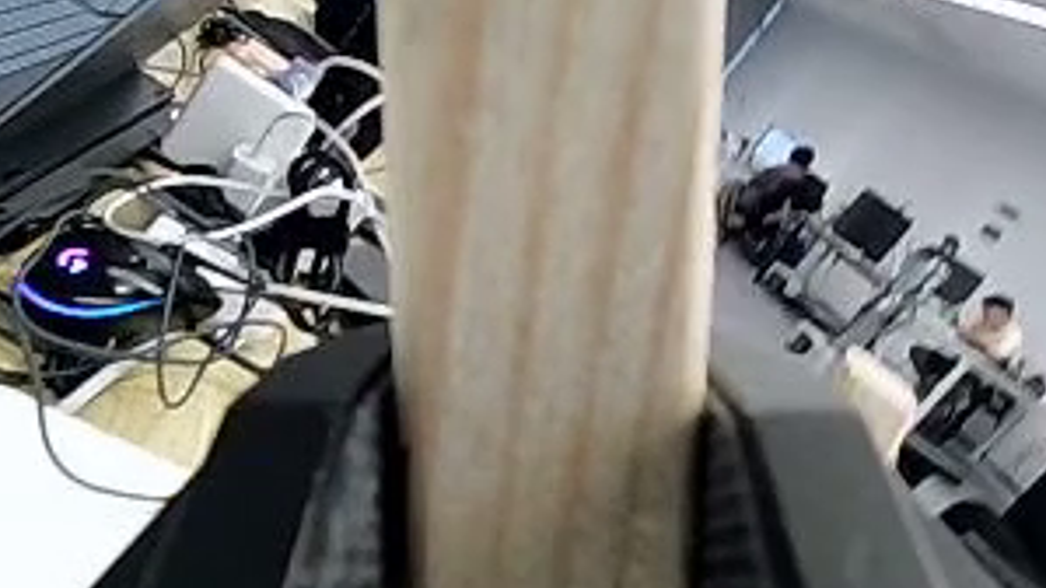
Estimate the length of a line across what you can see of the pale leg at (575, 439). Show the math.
Real size ≈ 2.2 cm
Opposite edges: (404, 439), (694, 439)
Size in the image = 694 - 404 = 290 px
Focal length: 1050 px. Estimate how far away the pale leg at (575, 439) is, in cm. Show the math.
Depth = focal length · real size / size in the image = 1050 · 2.2 / 290 = 8.0 cm
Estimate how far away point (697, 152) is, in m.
0.074
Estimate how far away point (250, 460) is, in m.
0.073
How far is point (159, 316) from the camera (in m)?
0.515
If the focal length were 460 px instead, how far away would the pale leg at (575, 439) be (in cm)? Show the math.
Depth = focal length · real size / size in the image = 460 · 2.2 / 290 = 3.5 cm
